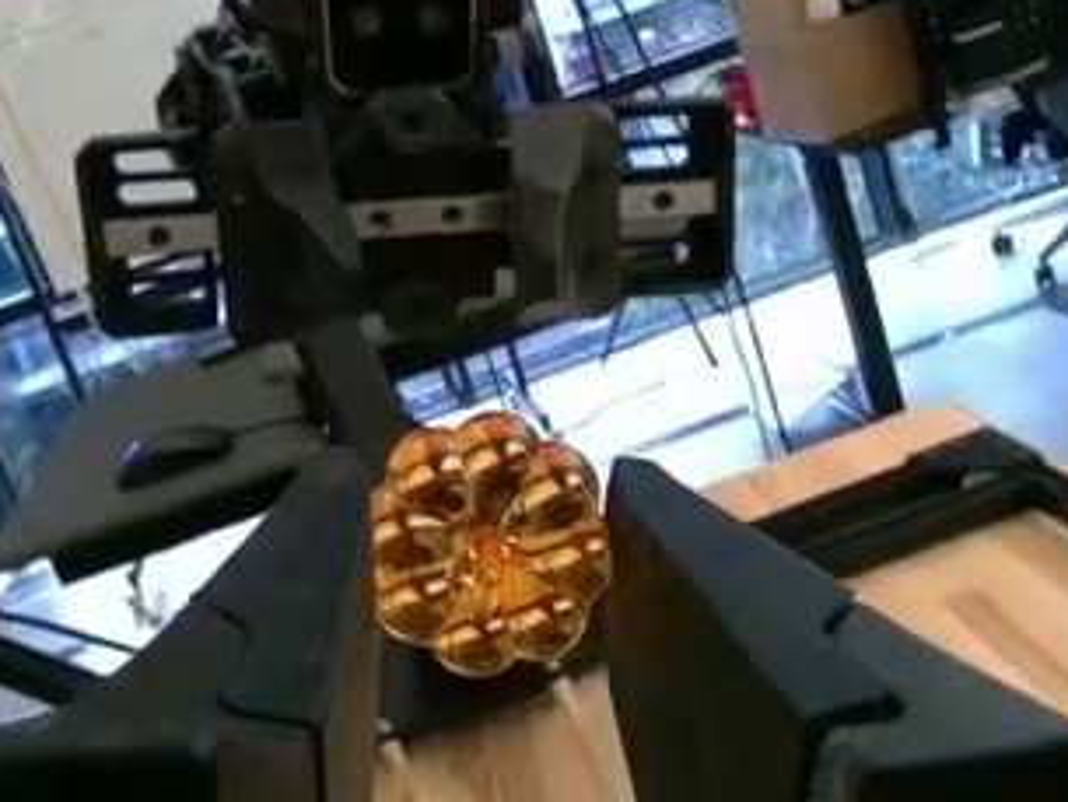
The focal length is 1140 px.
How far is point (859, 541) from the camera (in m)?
0.69
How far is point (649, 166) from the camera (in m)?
0.34
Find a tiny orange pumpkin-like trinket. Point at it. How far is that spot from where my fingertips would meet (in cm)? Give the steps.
Where the fingertips would meet: at (517, 503), depth: about 10.9 cm
Tiny orange pumpkin-like trinket: at (491, 541), depth: about 9.5 cm
Forward = object depth - fingertip depth = 9.5 - 10.9 = -1.4 cm
Right of the fingertips: about -0.3 cm
Down from the fingertips: about 0.1 cm
Straight-line distance = sqrt(forward^2 + right^2 + down^2) = sqrt((-1.4)^2 + (-0.3)^2 + 0.1^2) = 1.4 cm
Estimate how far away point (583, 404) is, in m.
3.42
